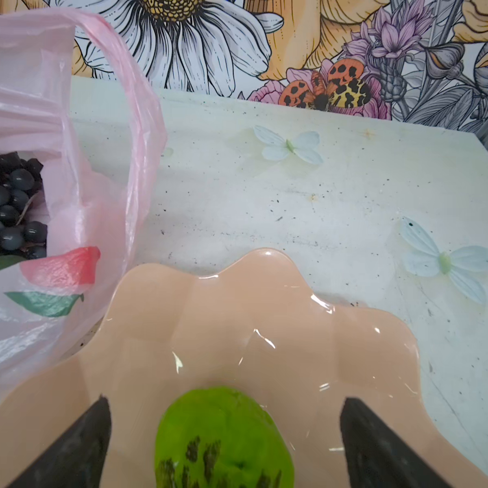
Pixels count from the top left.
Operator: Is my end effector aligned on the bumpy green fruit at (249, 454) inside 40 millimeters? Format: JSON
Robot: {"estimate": false}
